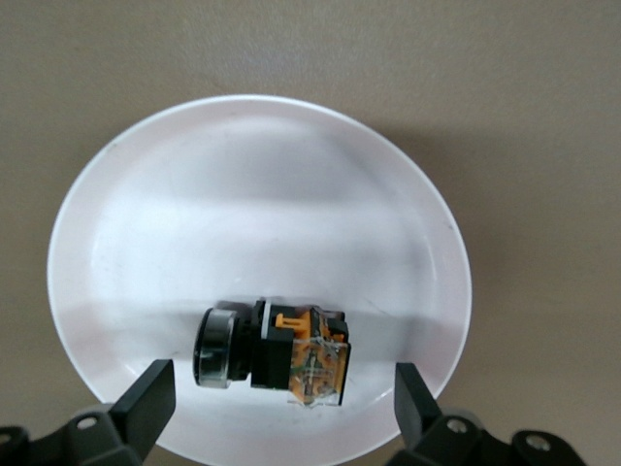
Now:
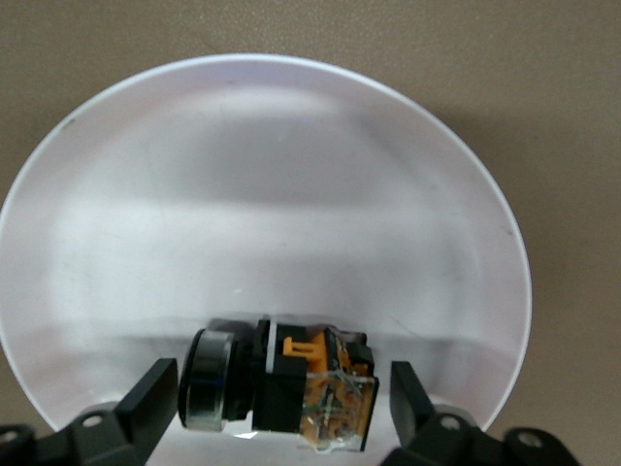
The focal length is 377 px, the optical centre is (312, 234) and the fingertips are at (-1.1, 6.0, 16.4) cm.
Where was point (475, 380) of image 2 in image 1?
[433, 349]
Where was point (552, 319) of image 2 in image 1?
[496, 300]
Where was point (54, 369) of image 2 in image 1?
[91, 340]
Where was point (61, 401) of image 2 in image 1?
[95, 365]
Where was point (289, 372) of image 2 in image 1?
[279, 339]
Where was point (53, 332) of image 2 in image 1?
[90, 311]
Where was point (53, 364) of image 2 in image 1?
[90, 336]
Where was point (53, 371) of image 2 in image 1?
[90, 341]
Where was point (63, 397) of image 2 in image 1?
[97, 363]
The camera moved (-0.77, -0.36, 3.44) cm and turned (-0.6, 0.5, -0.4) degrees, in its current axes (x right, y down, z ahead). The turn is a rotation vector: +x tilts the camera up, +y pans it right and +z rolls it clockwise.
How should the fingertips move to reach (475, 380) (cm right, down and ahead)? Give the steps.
Same point in image 1: (433, 349)
Lens distortion: small
Corrected for the turn = (433, 349) rotated by (0.6, -0.5, 0.4) degrees = (428, 345)
Parallax in x = 428 − 475 = -47 px
Pixels from centre = 428 − 312 = 116 px
Depth = (focal length × move right − pixels from centre × move ahead) / parallax = (377 × (-0.77) − 116 × 3.44) / (-47) = (-290.29 − 399.04) / (-47) = -689.33 / (-47) = 14.7 cm
Right of the camera = (x − centre x) × depth / focal length = (475 − 312) × 14.7 / 377 = 6.4 cm
Down from the camera = (y − centre y) × depth / focal length = (380 − 234) × 14.7 / 377 = 5.7 cm
From the fingertips = (right, down, depth) − fingertips = (6.4, 5.7, 14.7) − (-1.1, 6.0, 16.4) = (7.5, -0.3, -1.7) cm
Would the fingertips close on that exact spot? no
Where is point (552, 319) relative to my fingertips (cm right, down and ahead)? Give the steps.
Same point in image 1: (496, 300)
Lens distortion: small
Corrected for the turn = (496, 300) rotated by (0.6, -0.5, 0.4) degrees = (491, 297)
Parallax in x = 491 − 552 = -61 px
Pixels from centre = 491 − 312 = 179 px
Depth = (focal length × move right − pixels from centre × move ahead) / parallax = (377 × (-0.77) − 179 × 3.44) / (-61) = (-290.29 − 615.76) / (-61) = -906.05 / (-61) = 14.9 cm
Right of the camera = (x − centre x) × depth / focal length = (552 − 312) × 14.9 / 377 = 9.5 cm
Down from the camera = (y − centre y) × depth / focal length = (319 − 234) × 14.9 / 377 = 3.4 cm
From the fingertips = (right, down, depth) − fingertips = (9.5, 3.4, 14.9) − (-1.1, 6.0, 16.4) = (10.6, -2.6, -1.5) cm
Would the fingertips close on that exact spot? no
